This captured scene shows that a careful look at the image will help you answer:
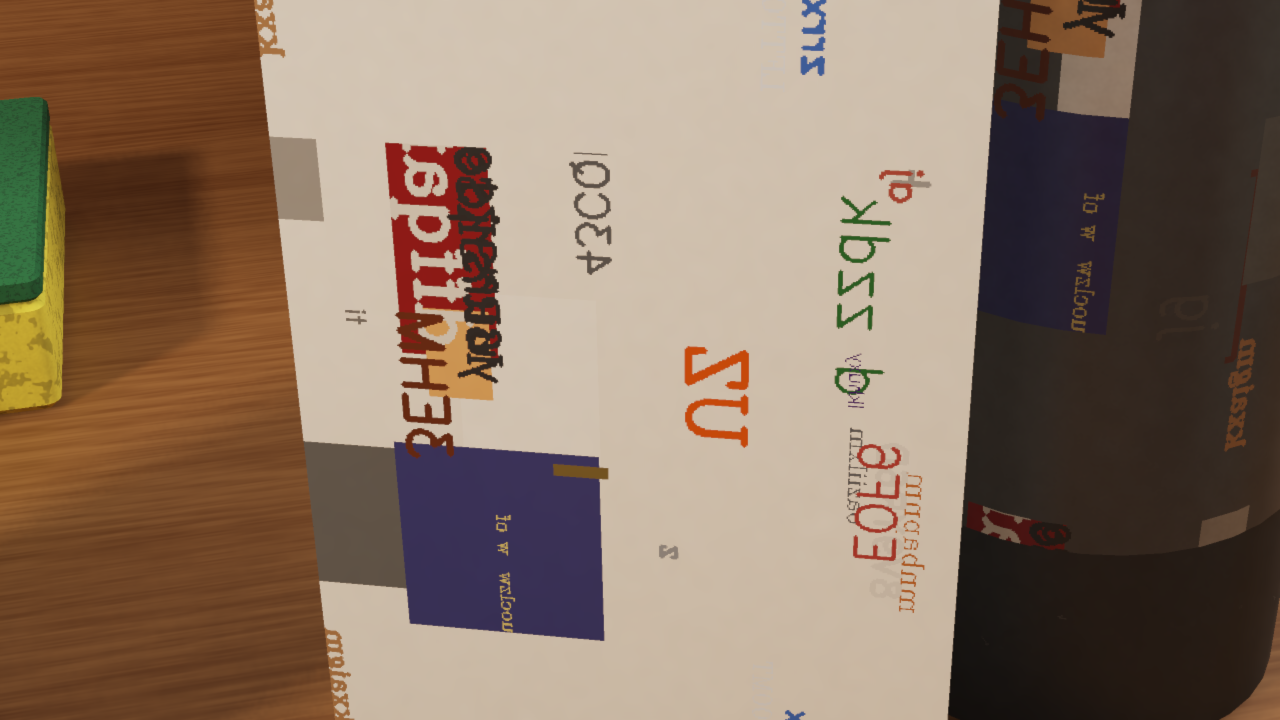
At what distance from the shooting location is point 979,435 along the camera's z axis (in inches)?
12.85

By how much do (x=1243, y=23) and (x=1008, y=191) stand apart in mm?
42

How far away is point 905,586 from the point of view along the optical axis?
283mm

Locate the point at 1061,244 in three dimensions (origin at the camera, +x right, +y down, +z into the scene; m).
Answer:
(0.064, -0.017, 0.304)

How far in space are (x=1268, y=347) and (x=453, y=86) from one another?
13.9 cm

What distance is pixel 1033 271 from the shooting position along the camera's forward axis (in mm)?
308

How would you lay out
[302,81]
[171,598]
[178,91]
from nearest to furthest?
[302,81] < [171,598] < [178,91]

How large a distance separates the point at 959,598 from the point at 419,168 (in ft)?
0.433

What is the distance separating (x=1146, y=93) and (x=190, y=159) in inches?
13.97

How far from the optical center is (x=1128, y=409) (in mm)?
315

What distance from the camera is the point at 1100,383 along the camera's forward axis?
1.027ft

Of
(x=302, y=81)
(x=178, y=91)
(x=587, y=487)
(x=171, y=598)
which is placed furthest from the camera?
(x=178, y=91)

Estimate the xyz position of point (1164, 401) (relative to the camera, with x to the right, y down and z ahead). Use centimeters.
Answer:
(8.2, 0.6, 31.4)

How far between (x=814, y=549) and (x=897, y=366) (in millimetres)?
32

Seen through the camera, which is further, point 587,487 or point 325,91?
point 587,487

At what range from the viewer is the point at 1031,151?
0.299 meters

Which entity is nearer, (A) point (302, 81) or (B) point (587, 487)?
(A) point (302, 81)

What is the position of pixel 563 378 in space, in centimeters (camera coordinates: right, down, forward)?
(-1.0, 0.3, 27.6)

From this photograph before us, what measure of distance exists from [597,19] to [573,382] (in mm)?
52

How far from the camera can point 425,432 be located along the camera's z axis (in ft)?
0.933

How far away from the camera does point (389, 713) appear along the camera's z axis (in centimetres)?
31.0

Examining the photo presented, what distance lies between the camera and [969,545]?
0.337 meters
